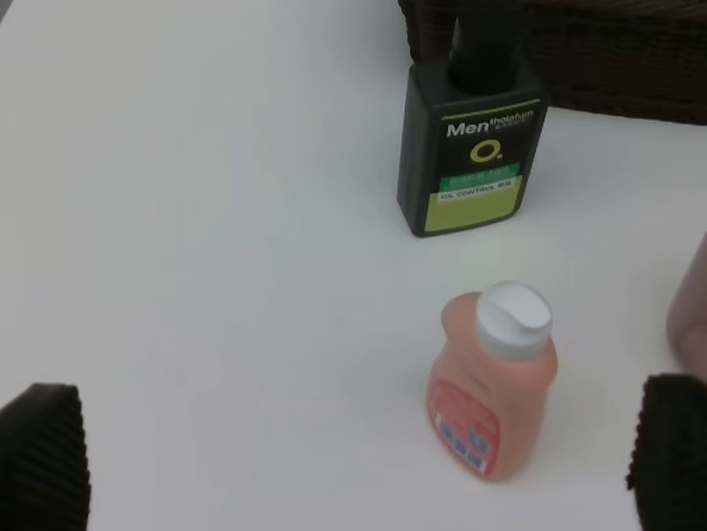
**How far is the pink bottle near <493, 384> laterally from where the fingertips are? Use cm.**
6.8 cm to the right

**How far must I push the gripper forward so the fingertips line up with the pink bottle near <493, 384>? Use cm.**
21.4 cm

